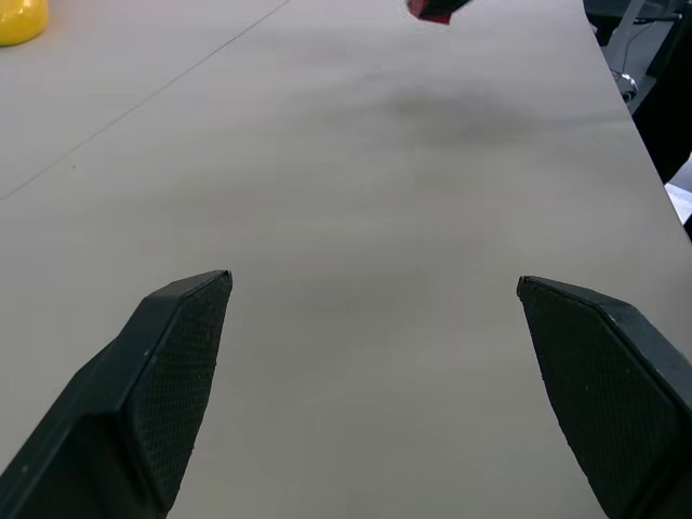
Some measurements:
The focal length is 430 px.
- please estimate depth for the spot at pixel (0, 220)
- Roughly 9.3 inches.
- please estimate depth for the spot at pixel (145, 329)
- Roughly 2.6 inches.
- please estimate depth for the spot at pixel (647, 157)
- Roughly 12.7 inches.
